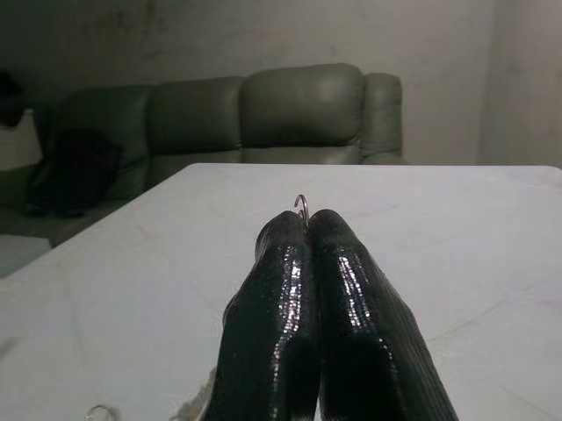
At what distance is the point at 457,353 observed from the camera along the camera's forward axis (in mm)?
247

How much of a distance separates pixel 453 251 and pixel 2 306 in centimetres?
45.9

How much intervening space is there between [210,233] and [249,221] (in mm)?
59

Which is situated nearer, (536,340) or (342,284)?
(342,284)

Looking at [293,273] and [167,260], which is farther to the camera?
[167,260]

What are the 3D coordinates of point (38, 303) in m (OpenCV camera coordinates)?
(-0.235, 0.096, 0.343)

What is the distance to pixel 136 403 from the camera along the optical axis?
0.747ft

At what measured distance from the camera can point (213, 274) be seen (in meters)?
0.372

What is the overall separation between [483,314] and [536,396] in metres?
0.077

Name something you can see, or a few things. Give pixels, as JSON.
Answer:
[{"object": "thin metal hook", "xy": [304, 202]}]

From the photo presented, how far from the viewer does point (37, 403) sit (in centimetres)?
23.4

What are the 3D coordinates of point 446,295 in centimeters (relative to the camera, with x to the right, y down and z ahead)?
(14.5, 7.9, 31.0)

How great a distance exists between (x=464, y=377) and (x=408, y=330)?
8.43 inches

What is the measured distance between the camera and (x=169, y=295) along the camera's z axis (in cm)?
34.2

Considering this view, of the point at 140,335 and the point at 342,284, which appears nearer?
the point at 342,284

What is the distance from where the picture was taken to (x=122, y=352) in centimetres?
27.3

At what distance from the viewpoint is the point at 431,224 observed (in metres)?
0.446

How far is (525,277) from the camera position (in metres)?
0.325
